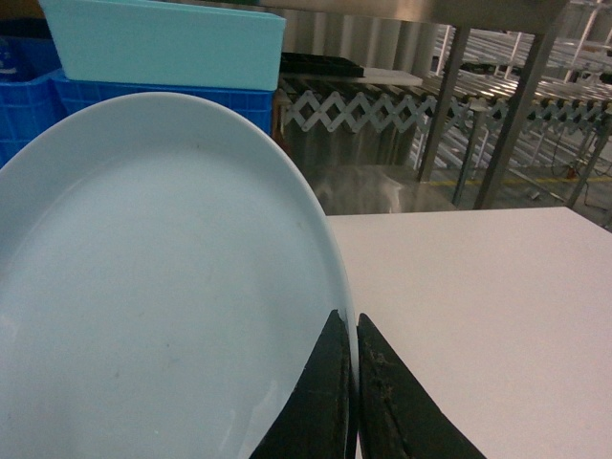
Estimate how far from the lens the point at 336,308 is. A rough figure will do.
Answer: ~9 centimetres
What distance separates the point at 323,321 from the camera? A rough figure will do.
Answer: ~10 centimetres
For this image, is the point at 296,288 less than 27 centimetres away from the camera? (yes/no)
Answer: yes
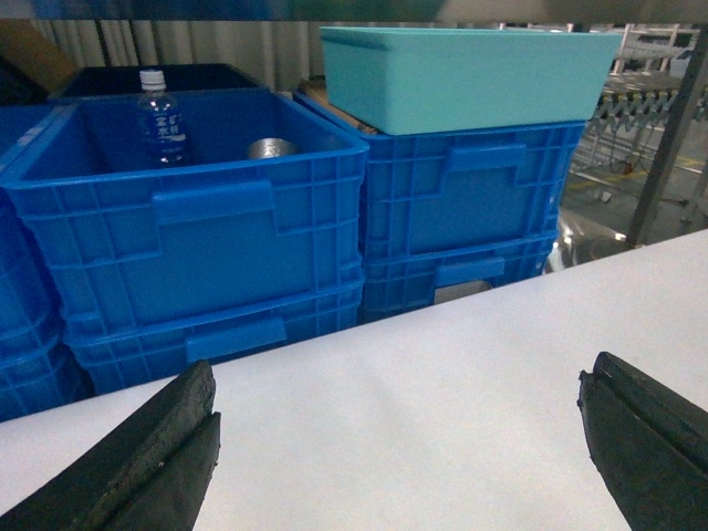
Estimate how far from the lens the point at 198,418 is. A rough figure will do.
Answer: ~9 centimetres
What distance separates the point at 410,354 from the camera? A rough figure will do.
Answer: ~49 centimetres
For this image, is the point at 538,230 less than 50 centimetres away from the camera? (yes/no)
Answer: no
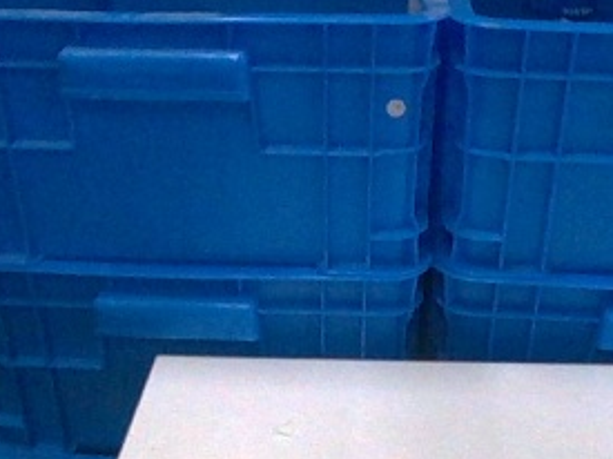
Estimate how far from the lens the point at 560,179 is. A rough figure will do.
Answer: ~52 centimetres
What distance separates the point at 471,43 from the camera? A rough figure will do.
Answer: ~49 centimetres
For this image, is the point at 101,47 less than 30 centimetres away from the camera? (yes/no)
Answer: no
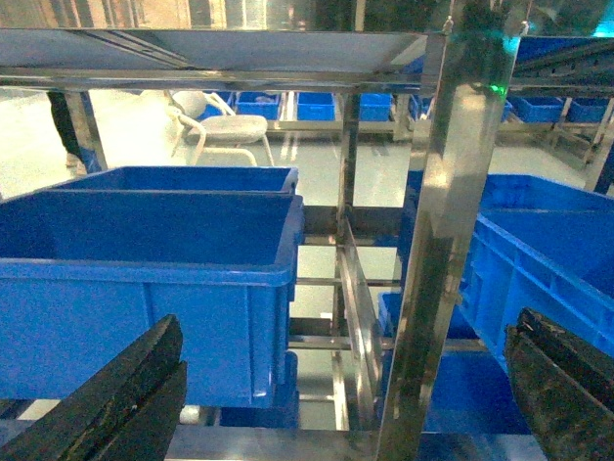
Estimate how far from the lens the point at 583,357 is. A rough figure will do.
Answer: ~8 centimetres
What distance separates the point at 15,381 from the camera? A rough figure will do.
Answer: ~44 centimetres
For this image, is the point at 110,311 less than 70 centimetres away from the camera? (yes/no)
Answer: yes
